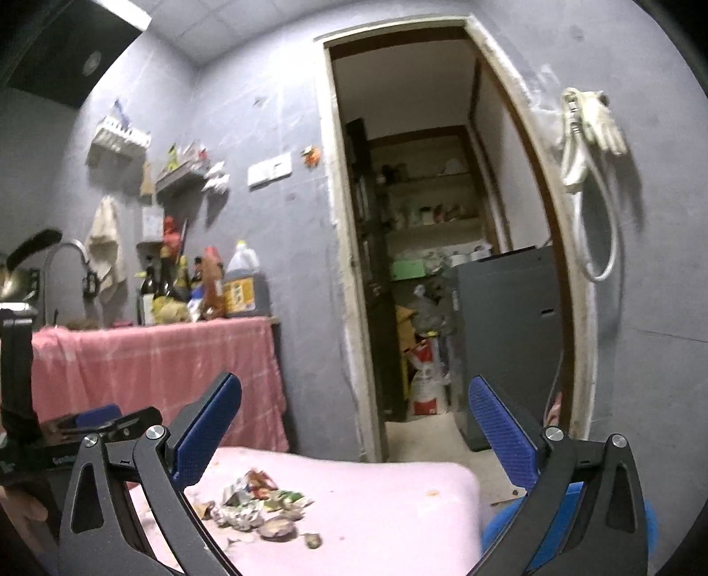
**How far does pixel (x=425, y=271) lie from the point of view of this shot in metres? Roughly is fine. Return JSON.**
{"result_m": 1.8}

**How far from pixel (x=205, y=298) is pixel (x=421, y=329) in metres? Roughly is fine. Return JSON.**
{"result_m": 1.3}

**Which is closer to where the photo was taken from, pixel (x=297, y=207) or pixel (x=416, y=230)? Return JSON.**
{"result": "pixel (x=297, y=207)"}

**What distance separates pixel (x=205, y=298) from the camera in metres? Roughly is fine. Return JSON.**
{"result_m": 0.7}

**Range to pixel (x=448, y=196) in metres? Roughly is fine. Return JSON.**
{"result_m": 1.9}

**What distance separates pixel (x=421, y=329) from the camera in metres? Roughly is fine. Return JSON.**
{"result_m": 1.7}

